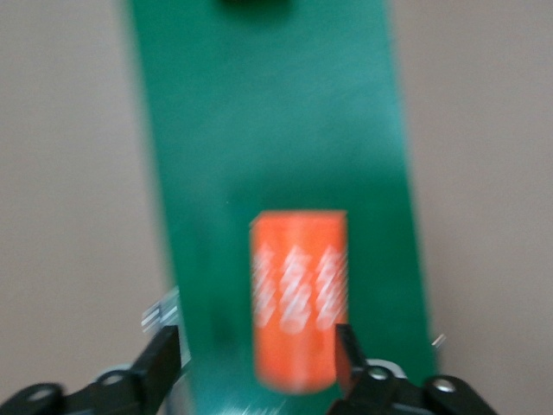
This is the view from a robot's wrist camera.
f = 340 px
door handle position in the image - No door handle visible.
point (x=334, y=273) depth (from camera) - 16.6 cm.
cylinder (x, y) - (x=298, y=295)
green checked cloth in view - No.
